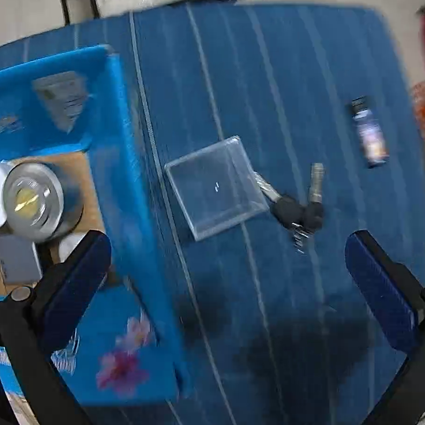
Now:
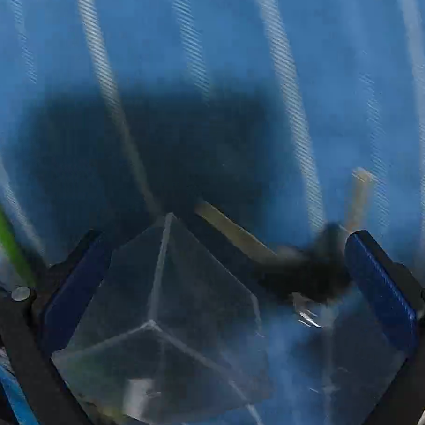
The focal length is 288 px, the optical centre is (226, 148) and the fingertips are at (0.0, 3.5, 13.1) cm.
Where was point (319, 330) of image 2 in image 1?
[308, 257]
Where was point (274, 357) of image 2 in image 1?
[286, 280]
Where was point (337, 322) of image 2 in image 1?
[317, 251]
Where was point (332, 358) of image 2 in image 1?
[320, 288]
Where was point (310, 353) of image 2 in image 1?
[306, 279]
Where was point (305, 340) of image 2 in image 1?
[302, 266]
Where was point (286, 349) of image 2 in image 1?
[291, 273]
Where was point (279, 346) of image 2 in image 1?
[288, 271]
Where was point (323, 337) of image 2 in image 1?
[312, 266]
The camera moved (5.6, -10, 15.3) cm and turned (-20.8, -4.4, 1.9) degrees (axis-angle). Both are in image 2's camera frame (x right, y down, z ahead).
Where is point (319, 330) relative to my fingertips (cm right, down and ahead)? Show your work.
Match in image 1: (308, 257)
Lens distortion: too large to triangulate
Depth ≈ 13.6 cm
Right of the camera ≈ 5.4 cm
Down from the camera ≈ 10.5 cm
From the fingertips = (right, down, depth) − fingertips = (5.4, 10.5, 13.6) − (0.0, 3.5, 13.1) = (5.4, 7.0, 0.5) cm
Would the fingertips close on that exact spot? no
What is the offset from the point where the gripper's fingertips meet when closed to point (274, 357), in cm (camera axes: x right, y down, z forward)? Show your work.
Match in image 1: (286, 280)
Lens distortion: too large to triangulate
Depth ≈ 14.0 cm
Right of the camera ≈ 3.0 cm
Down from the camera ≈ 12.8 cm
From the fingertips = (right, down, depth) − fingertips = (3.0, 12.8, 14.0) − (0.0, 3.5, 13.1) = (3.0, 9.3, 0.9) cm
Would the fingertips close on that exact spot? no
